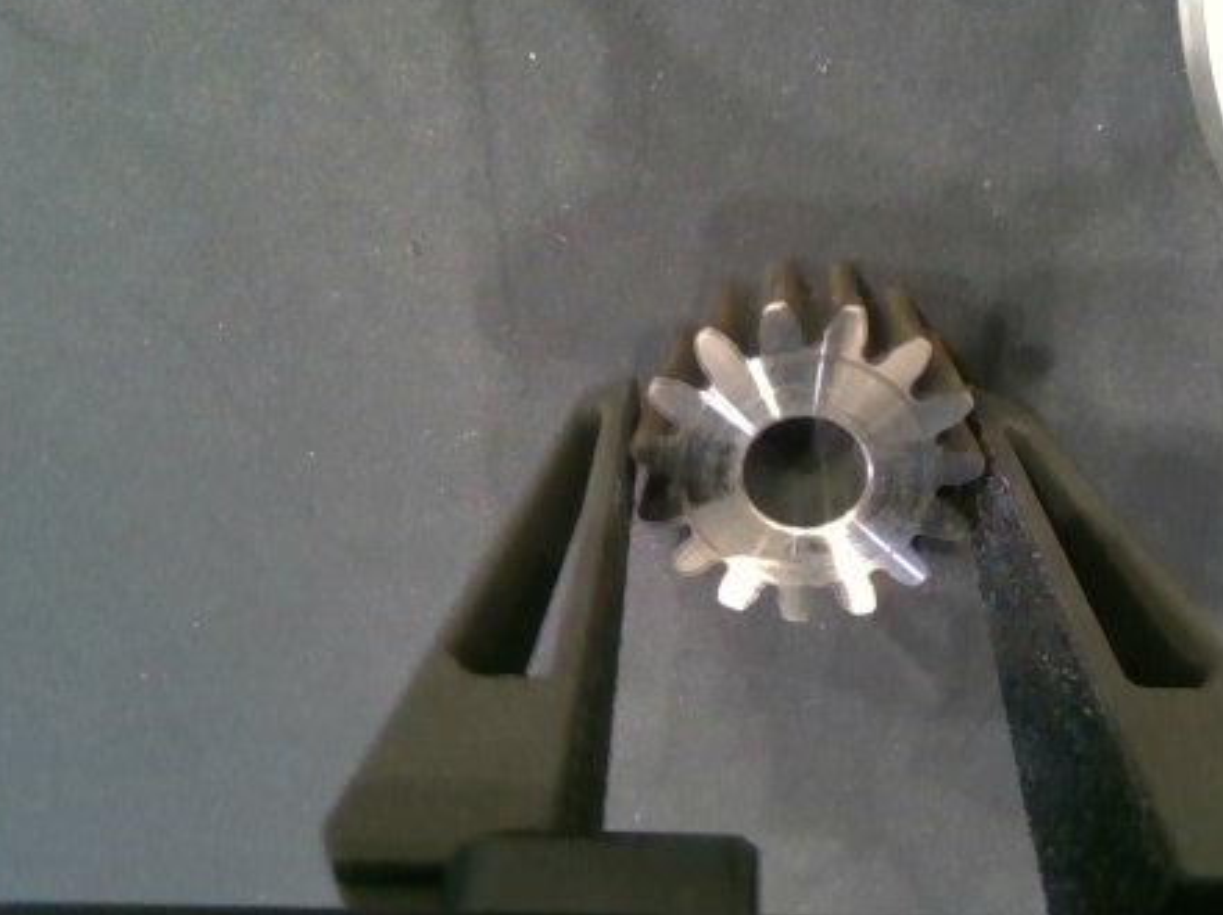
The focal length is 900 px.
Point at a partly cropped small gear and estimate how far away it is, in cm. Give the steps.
Location: (805, 464)
Edge pixels: (701, 573), (925, 334)
Size in pixels = sqrt((925 - 701)^2 + (573 - 334)^2) = 328 px
Physical size: about 4.3 cm
Depth = focal length * physical size / size in pixels = 900 * 4.3 / 328 = 11.8 cm
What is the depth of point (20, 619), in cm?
15.8
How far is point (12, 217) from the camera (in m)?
0.129
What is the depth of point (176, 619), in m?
0.155
